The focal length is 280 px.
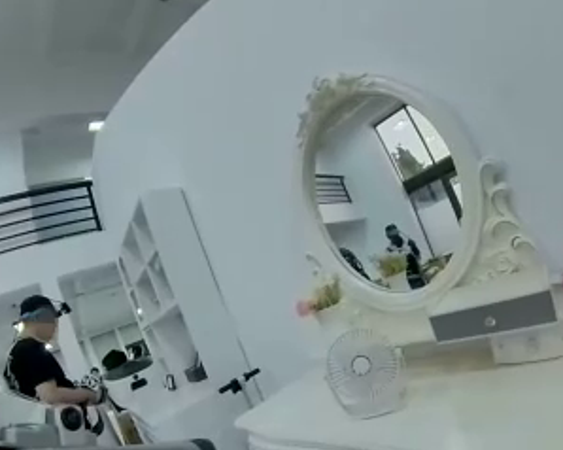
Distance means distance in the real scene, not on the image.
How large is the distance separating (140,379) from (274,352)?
1819mm

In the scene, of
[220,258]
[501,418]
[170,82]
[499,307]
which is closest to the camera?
[501,418]

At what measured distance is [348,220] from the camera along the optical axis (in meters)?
0.94

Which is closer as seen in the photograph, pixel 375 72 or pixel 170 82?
pixel 375 72

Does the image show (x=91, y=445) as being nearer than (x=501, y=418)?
Yes

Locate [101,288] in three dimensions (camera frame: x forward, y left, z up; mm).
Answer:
(3618, 2586, -772)

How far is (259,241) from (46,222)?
139.34 inches

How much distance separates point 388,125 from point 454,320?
0.55 meters

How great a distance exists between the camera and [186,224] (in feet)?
5.21

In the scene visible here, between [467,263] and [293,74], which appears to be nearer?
[467,263]

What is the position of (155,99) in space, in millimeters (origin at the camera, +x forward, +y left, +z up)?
(1863, 814, 871)

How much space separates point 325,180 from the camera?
3.192ft

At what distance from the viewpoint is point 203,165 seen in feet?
4.89

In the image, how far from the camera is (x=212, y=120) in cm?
139.7

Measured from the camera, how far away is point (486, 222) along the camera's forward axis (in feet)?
1.94

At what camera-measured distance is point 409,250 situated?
2.633 ft

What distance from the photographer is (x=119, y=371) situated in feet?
7.30

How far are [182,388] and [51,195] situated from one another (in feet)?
11.22

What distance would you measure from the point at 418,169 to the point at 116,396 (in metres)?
2.79

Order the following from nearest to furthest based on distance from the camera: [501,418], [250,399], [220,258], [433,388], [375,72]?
[501,418], [433,388], [375,72], [250,399], [220,258]

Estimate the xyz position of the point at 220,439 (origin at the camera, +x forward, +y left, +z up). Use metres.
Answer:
(1.076, 0.302, -0.999)

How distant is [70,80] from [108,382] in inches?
182.29

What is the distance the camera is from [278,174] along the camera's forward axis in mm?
1107
